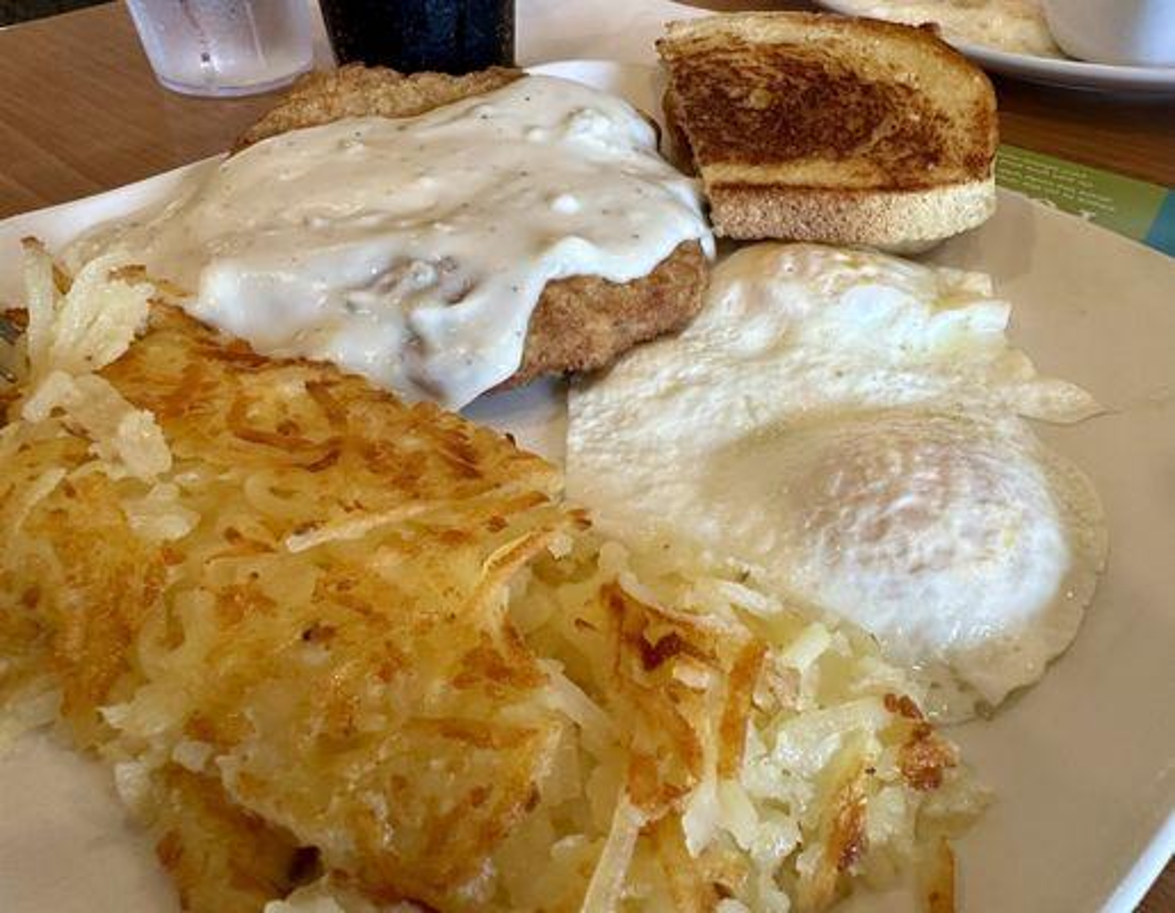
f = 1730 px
Query: what is distance of the fried egg at (856, 459) to the camera
Result: The depth is 0.330 m.
Query: which of pixel (325, 318) and pixel (728, 78) does the camera see from farther away
Result: Pixel (728, 78).
Query: Tell me the distance between the camera and pixel (379, 459).
Result: Roughly 0.311 m from the viewpoint.
Query: What's the camera's distance to pixel (434, 364)?
Result: Roughly 0.356 m from the viewpoint.
Query: how far the fried egg at (856, 459) from pixel (325, 318)
Result: It's about 0.114 m.
Query: Please compute the straight-line distance between pixel (728, 78) and pixel (434, 364).
Result: Best guess: 0.137 m.
